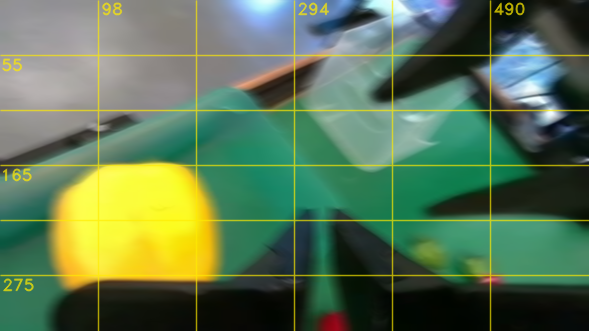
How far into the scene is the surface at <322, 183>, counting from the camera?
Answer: 20.7cm
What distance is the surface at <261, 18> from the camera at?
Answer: 176.7cm
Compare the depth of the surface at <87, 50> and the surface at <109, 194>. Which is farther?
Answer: The surface at <87, 50>
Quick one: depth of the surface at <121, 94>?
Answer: 113.0cm
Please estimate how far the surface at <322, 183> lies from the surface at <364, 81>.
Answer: 12.0cm
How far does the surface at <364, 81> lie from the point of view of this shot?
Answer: 27.2cm
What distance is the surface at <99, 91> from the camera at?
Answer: 109.1cm
